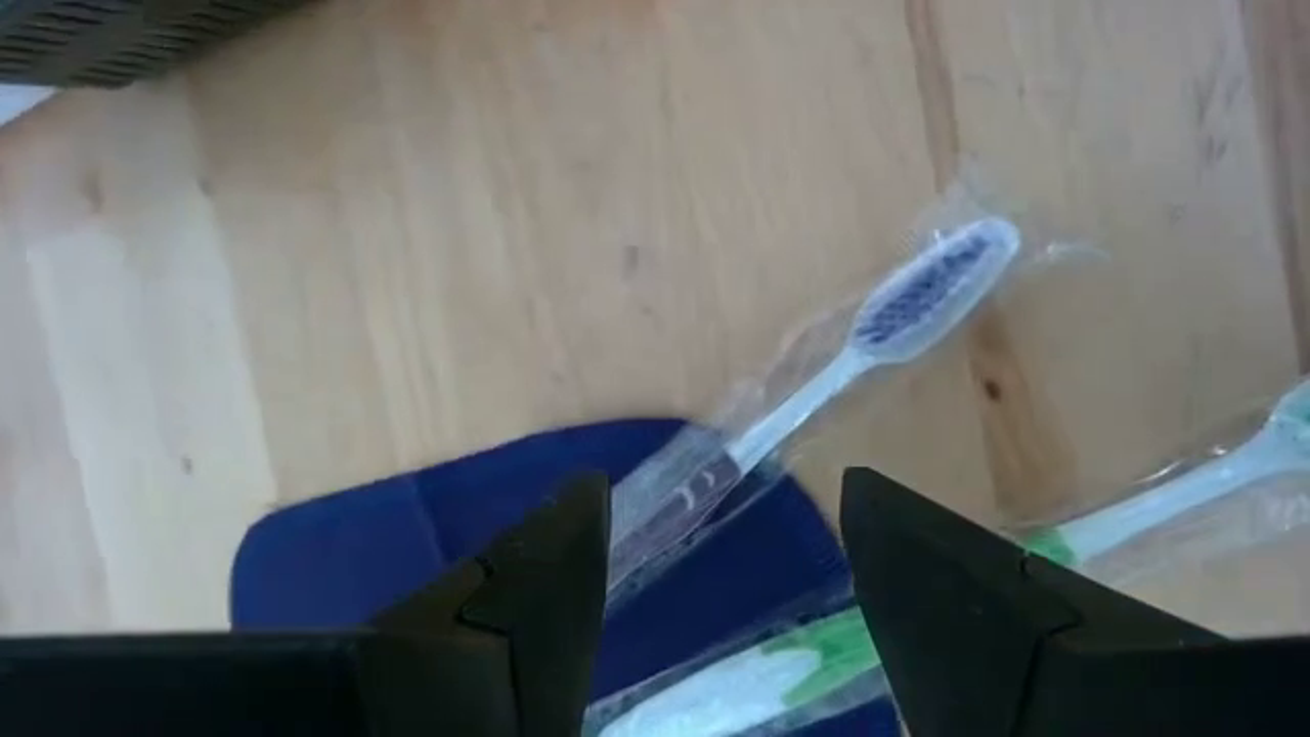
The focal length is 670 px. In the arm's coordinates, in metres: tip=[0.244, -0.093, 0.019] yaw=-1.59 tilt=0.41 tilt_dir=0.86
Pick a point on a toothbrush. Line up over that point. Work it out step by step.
Toothbrush: at (926, 297)
Where the gripper would land: (752, 457)
Error right in the image ≈ 0.031 m
Error up in the image ≈ 0.033 m
Image right, in the arm's axes = (cos(yaw), sin(yaw)) = (cos(-1.59), sin(-1.59)) = (-0.019, -1.000)
Image up, in the arm's axes = (-sin(yaw), cos(yaw)) = (1.000, -0.019)
Move = error right · image right + error up · image up = 0.031 · (-0.019, -1.000) + 0.033 · (1.000, -0.019) = (0.032, -0.032) m
Target = tip + move = (0.244, -0.093) + (0.032, -0.032) = (0.276, -0.125) m
Distance to move = √(0.032² + (-0.032)²) = 0.045 m
Lined up to begin with (within 0.02 m)? 0.045 ≥ 0.02, so no
